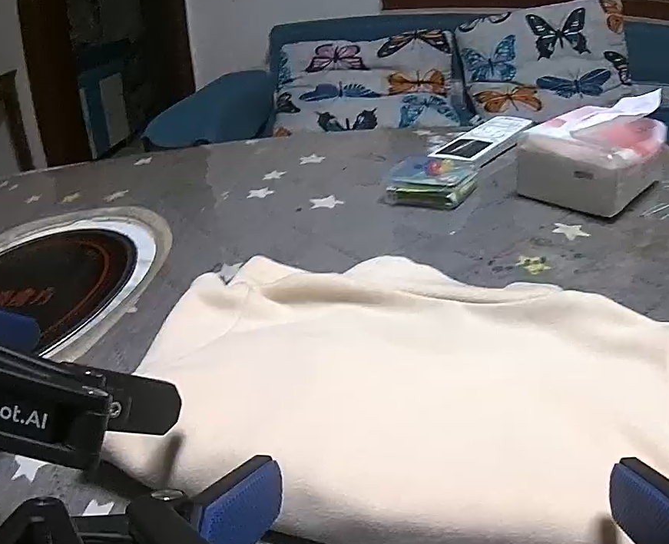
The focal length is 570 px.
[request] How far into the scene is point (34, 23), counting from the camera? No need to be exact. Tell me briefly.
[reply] I'd estimate 2.2 meters.
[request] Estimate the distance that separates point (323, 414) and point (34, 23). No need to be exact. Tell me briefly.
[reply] Somewhere around 2.7 meters.
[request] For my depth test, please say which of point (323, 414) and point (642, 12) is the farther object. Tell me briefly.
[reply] I think point (642, 12).
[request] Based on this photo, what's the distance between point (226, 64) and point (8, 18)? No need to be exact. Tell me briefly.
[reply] Around 1.2 meters.
